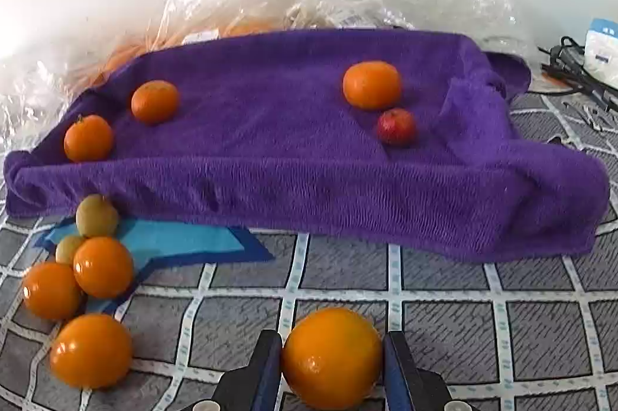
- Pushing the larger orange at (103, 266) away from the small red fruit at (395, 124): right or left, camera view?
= left
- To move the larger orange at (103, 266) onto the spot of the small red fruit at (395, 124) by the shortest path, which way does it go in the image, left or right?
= right
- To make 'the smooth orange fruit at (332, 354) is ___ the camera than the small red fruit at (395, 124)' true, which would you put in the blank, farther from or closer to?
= closer to
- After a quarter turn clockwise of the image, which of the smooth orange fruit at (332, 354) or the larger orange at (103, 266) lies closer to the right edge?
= the larger orange
